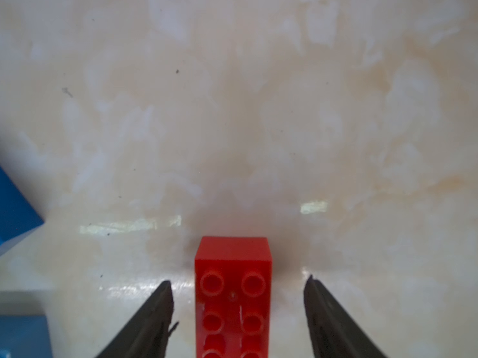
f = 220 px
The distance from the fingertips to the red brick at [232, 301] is 13 mm.
